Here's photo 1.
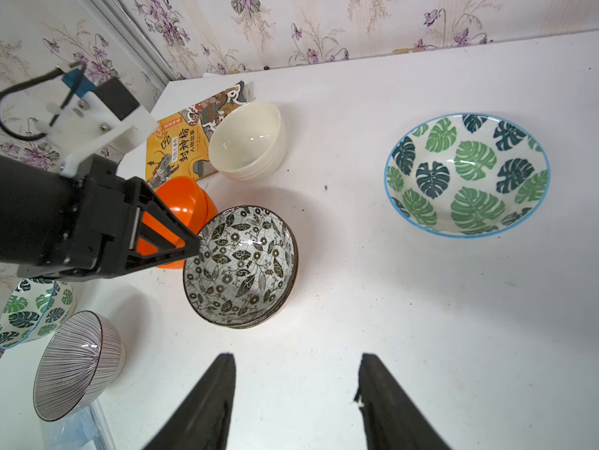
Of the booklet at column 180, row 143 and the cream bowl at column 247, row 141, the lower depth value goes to the cream bowl.
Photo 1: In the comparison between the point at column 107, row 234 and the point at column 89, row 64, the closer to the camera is the point at column 107, row 234.
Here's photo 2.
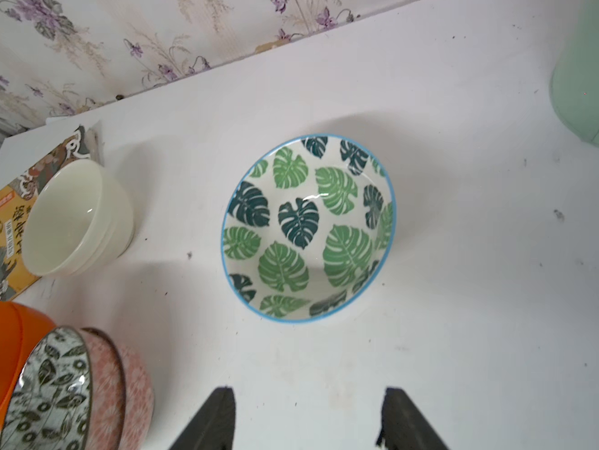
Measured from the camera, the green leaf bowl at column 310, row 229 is 0.248 m away.
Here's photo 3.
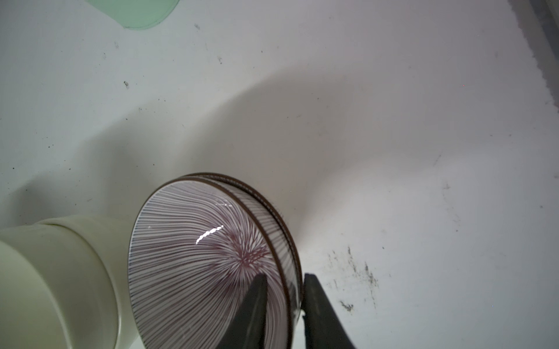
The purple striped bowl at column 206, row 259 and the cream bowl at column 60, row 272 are 0.078 m apart.
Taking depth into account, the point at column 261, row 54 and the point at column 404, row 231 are 0.173 m apart.
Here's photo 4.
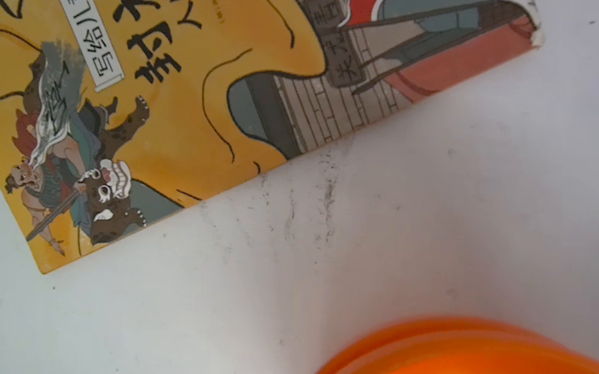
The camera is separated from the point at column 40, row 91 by 0.177 m.
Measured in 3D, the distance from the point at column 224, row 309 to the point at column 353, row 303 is 0.057 m.
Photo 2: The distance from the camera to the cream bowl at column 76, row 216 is 0.349 m.
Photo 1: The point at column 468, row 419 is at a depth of 0.202 m.
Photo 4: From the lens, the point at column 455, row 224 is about 0.173 m away.
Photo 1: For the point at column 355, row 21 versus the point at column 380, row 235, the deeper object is the point at column 355, row 21.
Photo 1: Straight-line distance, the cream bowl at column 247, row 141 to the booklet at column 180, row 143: 0.177 m.
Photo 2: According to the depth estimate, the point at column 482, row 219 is 0.206 m from the camera.
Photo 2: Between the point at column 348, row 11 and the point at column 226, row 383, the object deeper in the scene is the point at column 348, row 11.
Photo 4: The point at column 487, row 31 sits 0.171 m from the camera.
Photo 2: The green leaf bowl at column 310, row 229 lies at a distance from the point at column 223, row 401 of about 0.171 m.
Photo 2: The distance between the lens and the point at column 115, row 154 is 0.414 m.
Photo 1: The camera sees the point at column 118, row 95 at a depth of 0.189 m.
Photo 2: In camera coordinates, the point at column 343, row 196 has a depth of 0.239 m.
